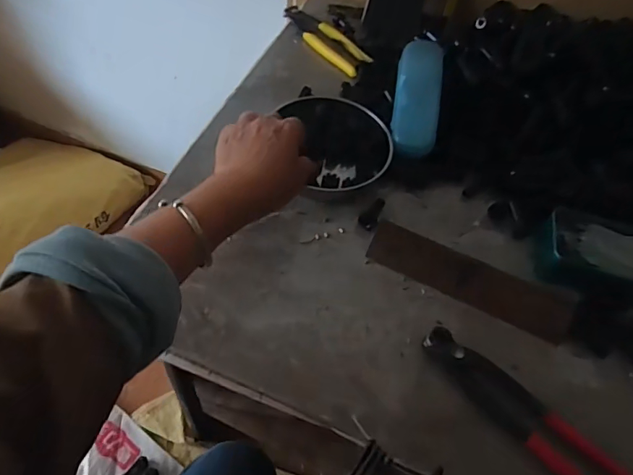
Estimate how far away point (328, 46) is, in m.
0.644
